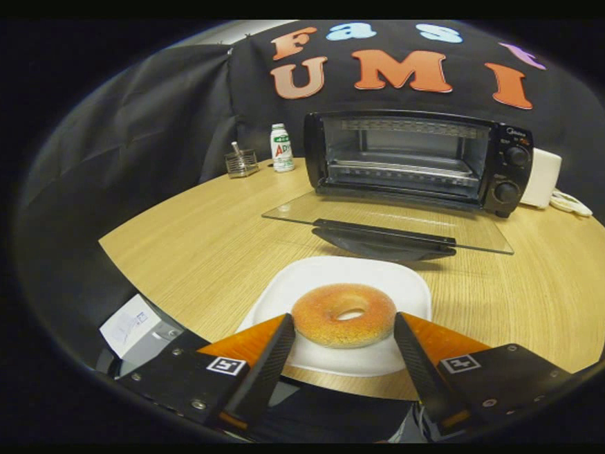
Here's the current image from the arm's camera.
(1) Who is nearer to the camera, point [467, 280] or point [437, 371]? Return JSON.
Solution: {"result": "point [437, 371]"}
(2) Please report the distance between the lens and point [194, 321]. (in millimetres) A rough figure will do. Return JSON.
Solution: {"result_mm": 188}
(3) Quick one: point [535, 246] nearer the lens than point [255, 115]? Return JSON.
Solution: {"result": true}
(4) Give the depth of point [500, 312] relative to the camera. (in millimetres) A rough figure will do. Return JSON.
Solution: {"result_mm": 127}
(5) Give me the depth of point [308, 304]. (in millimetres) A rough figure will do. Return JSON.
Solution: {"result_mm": 157}
